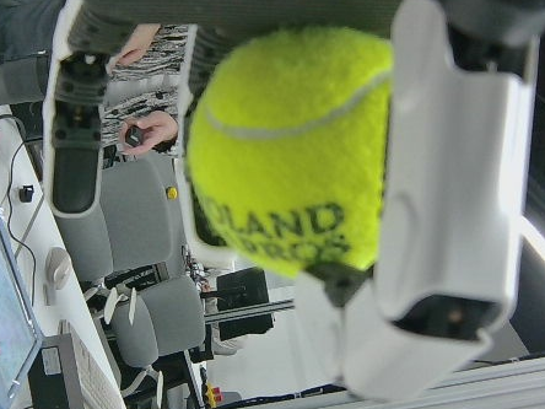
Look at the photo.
[request] What's the depth to the spot at (460,355) (centimeters)? Just the number.
[reply] 8.7
[request] Which of these is closer to the viewer: the spot at (88,182) or the spot at (384,272)?
[reply] spot at (384,272)
[request] Find a ball and give the pixel.
[reply] (289,156)
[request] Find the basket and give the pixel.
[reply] No basket in view.
